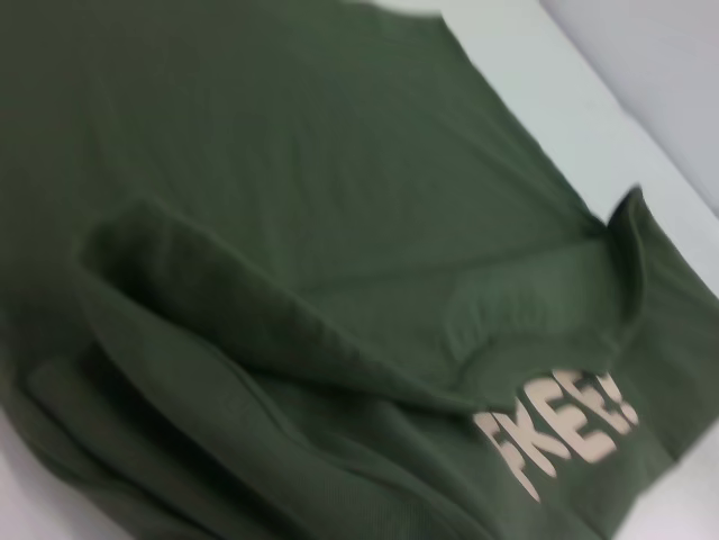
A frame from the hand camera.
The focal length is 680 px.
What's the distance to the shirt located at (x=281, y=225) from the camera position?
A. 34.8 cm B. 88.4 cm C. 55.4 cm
A. 34.8 cm
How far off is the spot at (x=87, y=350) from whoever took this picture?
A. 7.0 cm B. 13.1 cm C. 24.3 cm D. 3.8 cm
C. 24.3 cm
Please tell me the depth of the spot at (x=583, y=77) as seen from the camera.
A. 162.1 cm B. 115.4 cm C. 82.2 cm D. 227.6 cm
C. 82.2 cm
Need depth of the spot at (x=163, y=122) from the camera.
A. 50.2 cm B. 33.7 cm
B. 33.7 cm
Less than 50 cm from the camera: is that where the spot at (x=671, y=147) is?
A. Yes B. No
B. No
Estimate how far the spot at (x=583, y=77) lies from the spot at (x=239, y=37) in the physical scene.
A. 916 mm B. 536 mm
B. 536 mm
